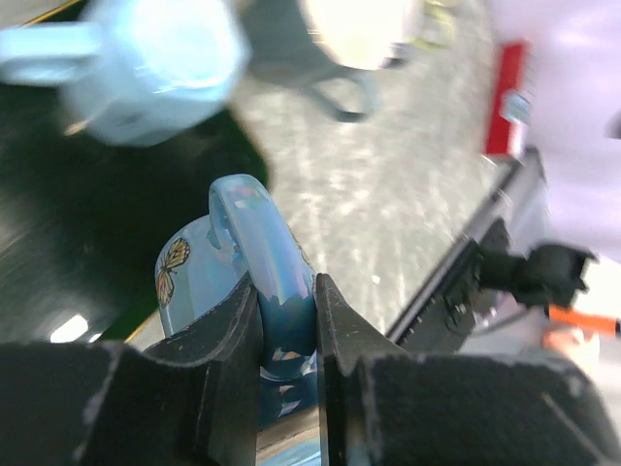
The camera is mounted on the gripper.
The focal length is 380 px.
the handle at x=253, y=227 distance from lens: 13 centimetres.
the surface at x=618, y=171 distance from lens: 66 centimetres.
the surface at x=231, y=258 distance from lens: 17 centimetres.
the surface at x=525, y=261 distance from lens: 54 centimetres.
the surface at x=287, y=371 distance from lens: 12 centimetres.
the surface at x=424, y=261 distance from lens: 52 centimetres.
